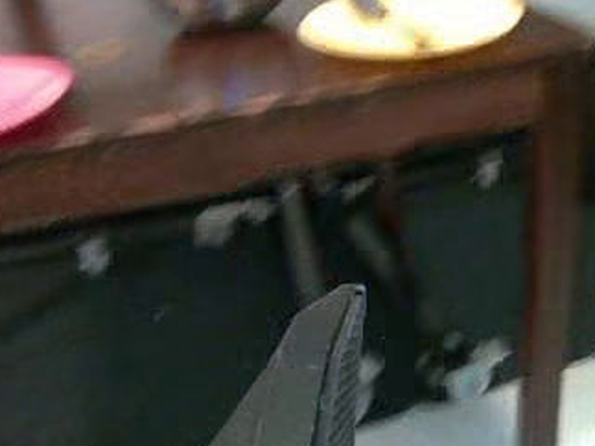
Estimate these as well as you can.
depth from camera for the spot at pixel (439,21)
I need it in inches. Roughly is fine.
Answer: The spot at pixel (439,21) sits about 27 inches away.
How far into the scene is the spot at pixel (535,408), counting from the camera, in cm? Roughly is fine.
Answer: Its depth is about 83 centimetres.
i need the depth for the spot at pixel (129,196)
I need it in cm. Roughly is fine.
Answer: 59 centimetres from the camera.
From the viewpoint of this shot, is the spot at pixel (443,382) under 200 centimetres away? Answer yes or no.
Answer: yes
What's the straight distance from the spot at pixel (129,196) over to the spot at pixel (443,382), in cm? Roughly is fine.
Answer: Somewhere around 63 centimetres.
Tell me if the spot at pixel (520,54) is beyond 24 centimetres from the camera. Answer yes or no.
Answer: yes
